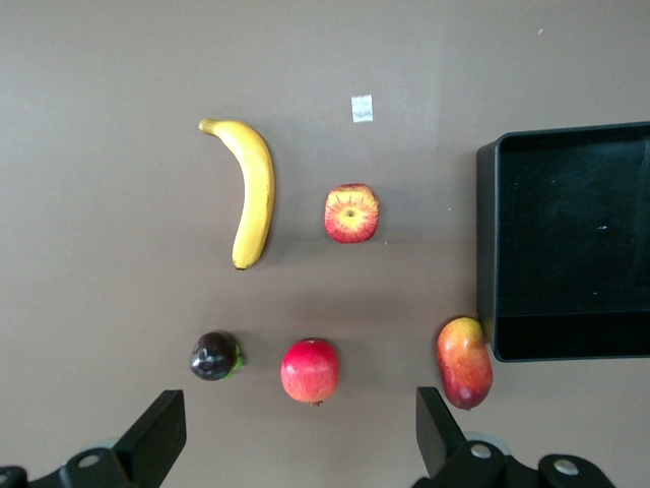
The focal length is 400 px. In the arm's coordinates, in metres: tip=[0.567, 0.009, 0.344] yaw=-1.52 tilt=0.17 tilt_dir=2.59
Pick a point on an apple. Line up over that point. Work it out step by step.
Apple: at (350, 203)
Going straight down, the gripper lands at: (344, 242)
Error right in the image ≈ 0.008 m
Error up in the image ≈ 0.046 m
Image right, in the arm's axes = (cos(yaw), sin(yaw)) = (cos(-1.52), sin(-1.52)) = (0.051, -0.999)
Image up, in the arm's axes = (-sin(yaw), cos(yaw)) = (0.999, 0.051)
Move = error right × image right + error up × image up = 0.008 × (0.051, -0.999) + 0.046 × (0.999, 0.051) = (0.046, -0.006) m
New position = tip + move = (0.567, 0.009) + (0.046, -0.006) = (0.613, 0.003) m
Distance to move = √(0.046² + (-0.006)²) = 0.046 m
Lined up to begin with (within 0.02 m)? 0.046 ≥ 0.02, so no
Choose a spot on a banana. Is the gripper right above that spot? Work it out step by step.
Banana: at (245, 142)
Going straight down, the gripper lands at: (344, 242)
Error right in the image ≈ -0.116 m
Error up in the image ≈ 0.117 m
Image right, in the arm's axes = (cos(yaw), sin(yaw)) = (cos(-1.52), sin(-1.52)) = (0.051, -0.999)
Image up, in the arm's axes = (-sin(yaw), cos(yaw)) = (0.999, 0.051)
Move = error right × image right + error up × image up = -0.116 × (0.051, -0.999) + 0.117 × (0.999, 0.051) = (0.111, 0.122) m
New position = tip + move = (0.567, 0.009) + (0.111, 0.122) = (0.678, 0.131) m
Distance to move = √(0.111² + 0.122²) = 0.165 m
Lined up (within 0.02 m)? 0.165 ≥ 0.02, so no
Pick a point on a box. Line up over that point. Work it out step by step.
Box: at (563, 193)
Going straight down, the gripper lands at: (344, 242)
Error right in the image ≈ 0.265 m
Error up in the image ≈ 0.049 m
Image right, in the arm's axes = (cos(yaw), sin(yaw)) = (cos(-1.52), sin(-1.52)) = (0.051, -0.999)
Image up, in the arm's axes = (-sin(yaw), cos(yaw)) = (0.999, 0.051)
Move = error right × image right + error up × image up = 0.265 × (0.051, -0.999) + 0.049 × (0.999, 0.051) = (0.062, -0.262) m
New position = tip + move = (0.567, 0.009) + (0.062, -0.262) = (0.629, -0.253) m
Distance to move = √(0.062² + (-0.262)²) = 0.269 m
Lined up to begin with (within 0.02 m)? 0.269 ≥ 0.02, so no
